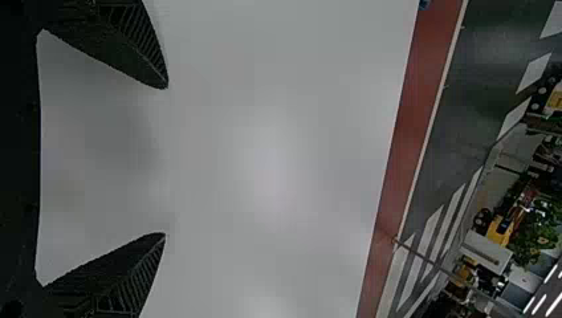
In camera coordinates, the spot at (x=277, y=147) has a depth of 0.9 feet.
Of the spot at (x=86, y=102) and the spot at (x=436, y=149), the one with the larger depth is the spot at (x=436, y=149).
Relative to the camera, the spot at (x=145, y=213) sits at a depth of 0.7 feet.
